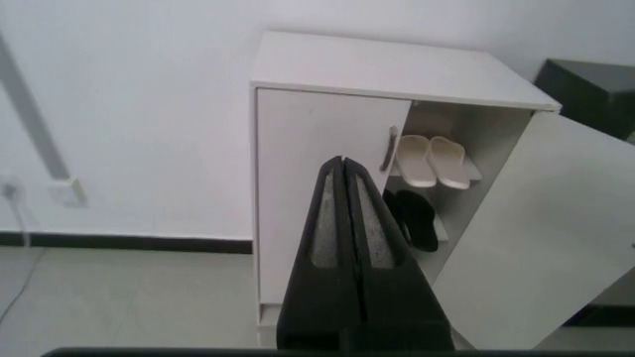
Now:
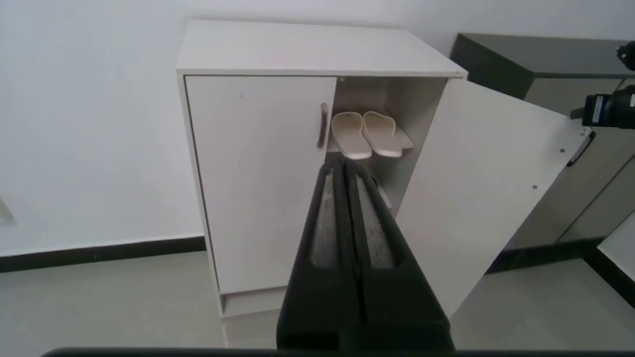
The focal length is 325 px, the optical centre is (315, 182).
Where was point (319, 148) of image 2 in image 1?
[382, 171]
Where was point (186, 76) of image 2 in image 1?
[258, 89]
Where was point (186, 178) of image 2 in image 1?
[241, 182]
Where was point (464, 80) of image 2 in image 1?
[556, 114]
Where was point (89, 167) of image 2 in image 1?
[156, 162]
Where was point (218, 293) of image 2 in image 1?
[258, 301]
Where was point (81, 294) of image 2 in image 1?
[134, 279]
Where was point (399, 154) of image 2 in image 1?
[466, 185]
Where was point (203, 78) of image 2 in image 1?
[275, 92]
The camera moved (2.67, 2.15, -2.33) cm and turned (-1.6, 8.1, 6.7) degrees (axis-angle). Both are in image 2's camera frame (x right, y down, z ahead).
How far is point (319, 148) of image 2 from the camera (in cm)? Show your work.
Match in image 1: (382, 171)
Lens distortion: small
With the camera's turn undone = (382, 171) rotated by (1.6, -8.1, -6.7) degrees = (333, 157)
Shift in x = 333 − 319 = 14 px
Pixels from centre = 333 − 315 = 18 px
Depth = (focal length × move right − pixels from centre × move ahead) / shift = (325 × 2.67 − 18 × (-2.33)) / 14 = (867.75 − (-41.94)) / 14 = 909.69 / 14 = 65.0 cm
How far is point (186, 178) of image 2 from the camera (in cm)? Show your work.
Match in image 1: (241, 182)
Lens distortion: small
With the camera's turn undone = (241, 182) rotated by (1.6, -8.1, -6.7) degrees = (191, 185)
Shift in y = 185 − 178 = 7 px, too small to triangulate
Depth ≈ 97.5 cm
